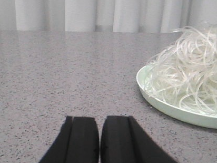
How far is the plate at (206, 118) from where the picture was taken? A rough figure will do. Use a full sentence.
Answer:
Measured from the camera, the plate at (206, 118) is 28 cm away.
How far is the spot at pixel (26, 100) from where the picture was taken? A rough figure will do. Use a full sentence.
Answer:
Measured from the camera, the spot at pixel (26, 100) is 33 cm away.
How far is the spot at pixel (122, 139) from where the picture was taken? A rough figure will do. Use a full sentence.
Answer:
Measured from the camera, the spot at pixel (122, 139) is 10 cm away.
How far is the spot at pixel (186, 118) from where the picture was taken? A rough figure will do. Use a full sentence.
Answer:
Measured from the camera, the spot at pixel (186, 118) is 29 cm away.
